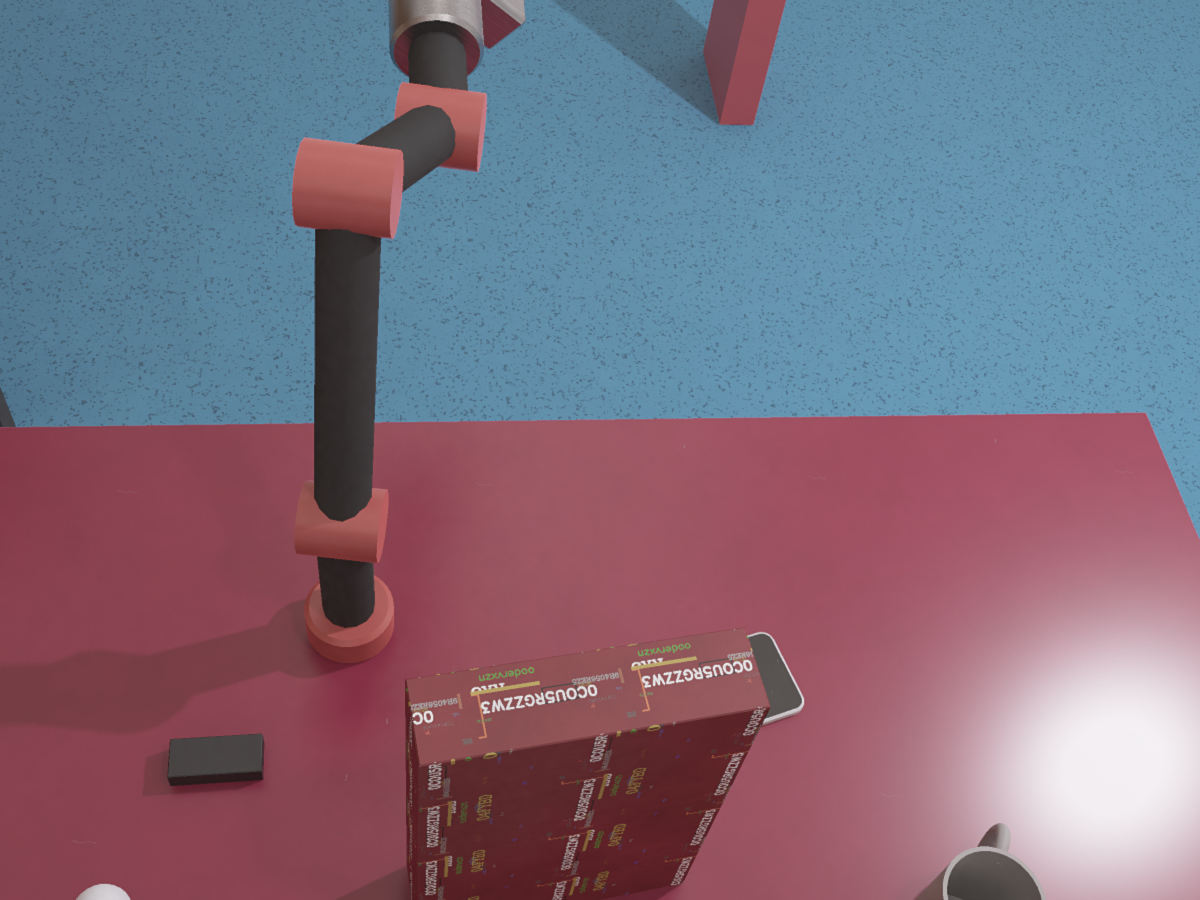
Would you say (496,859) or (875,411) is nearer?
(496,859)

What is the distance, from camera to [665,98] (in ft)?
8.224

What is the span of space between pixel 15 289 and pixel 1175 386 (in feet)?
6.130

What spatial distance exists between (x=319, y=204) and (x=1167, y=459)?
172.7cm

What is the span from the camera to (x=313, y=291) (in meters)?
2.129

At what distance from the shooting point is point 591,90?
249.6 centimetres

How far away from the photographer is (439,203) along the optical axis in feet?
7.470

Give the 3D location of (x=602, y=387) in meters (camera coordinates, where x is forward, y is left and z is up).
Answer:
(2.081, -0.004, 0.097)

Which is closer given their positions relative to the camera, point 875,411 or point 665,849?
point 665,849

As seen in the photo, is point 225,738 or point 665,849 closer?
point 665,849

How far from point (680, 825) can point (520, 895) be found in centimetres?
13.0

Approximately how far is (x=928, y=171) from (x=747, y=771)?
1.697 m

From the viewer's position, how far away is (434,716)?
28.00 inches

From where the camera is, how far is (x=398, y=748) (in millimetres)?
1014

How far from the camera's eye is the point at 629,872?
3.039 feet

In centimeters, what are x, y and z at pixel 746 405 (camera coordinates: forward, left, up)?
(209.3, -22.9, 7.0)

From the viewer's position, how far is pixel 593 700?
72.7 centimetres
